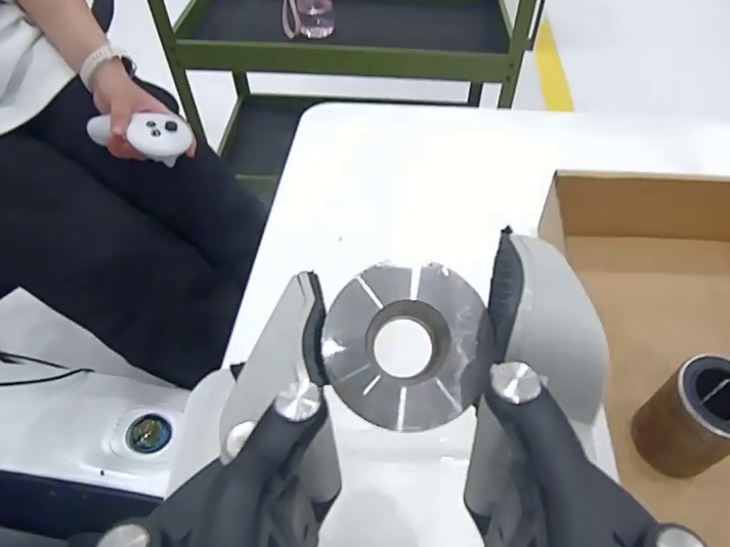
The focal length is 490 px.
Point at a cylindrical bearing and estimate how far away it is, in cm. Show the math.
Location: (688, 424)
Edges: (673, 375), (724, 456)
Size in the image = sqrt((724 - 673)^2 + (456 - 375)^2) = 96 px
True size ≈ 5.1 cm
Depth = focal length * true size / size in the image = 490 * 5.1 / 96 = 26.0 cm
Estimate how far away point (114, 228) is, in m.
0.548
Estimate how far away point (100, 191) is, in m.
0.565
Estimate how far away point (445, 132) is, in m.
0.511
